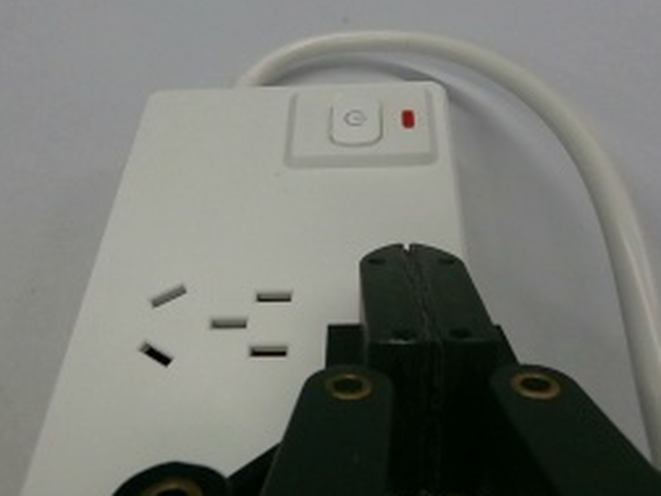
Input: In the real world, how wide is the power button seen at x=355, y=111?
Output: Somewhere near 1.3 centimeters.
